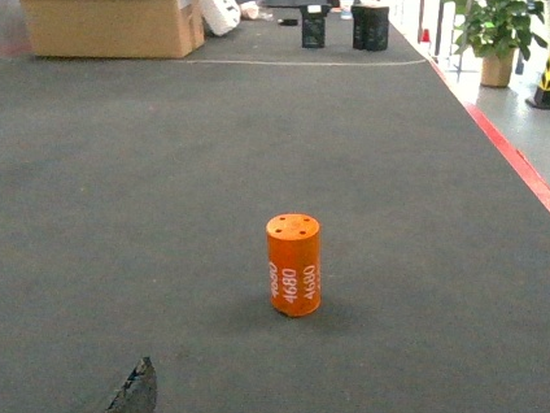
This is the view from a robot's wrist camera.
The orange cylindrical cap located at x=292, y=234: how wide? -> about 4.2 centimetres
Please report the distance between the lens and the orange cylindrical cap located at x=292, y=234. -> about 42.1 centimetres
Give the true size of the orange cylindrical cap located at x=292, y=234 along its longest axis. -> about 8.8 centimetres
